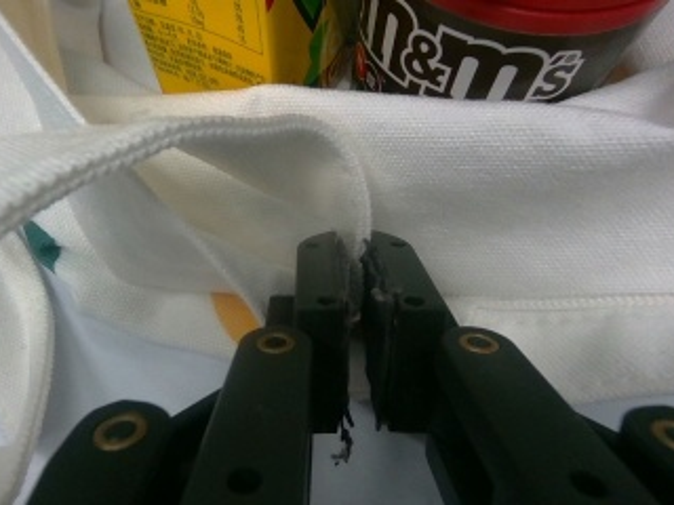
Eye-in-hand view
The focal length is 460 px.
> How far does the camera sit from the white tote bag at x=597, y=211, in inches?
I'd estimate 4.3 in.
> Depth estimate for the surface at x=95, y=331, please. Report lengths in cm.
About 11.7 cm.
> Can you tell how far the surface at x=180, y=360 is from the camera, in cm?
About 11.5 cm.
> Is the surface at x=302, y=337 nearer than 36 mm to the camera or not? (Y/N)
N
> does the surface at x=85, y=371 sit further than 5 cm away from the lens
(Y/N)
Y
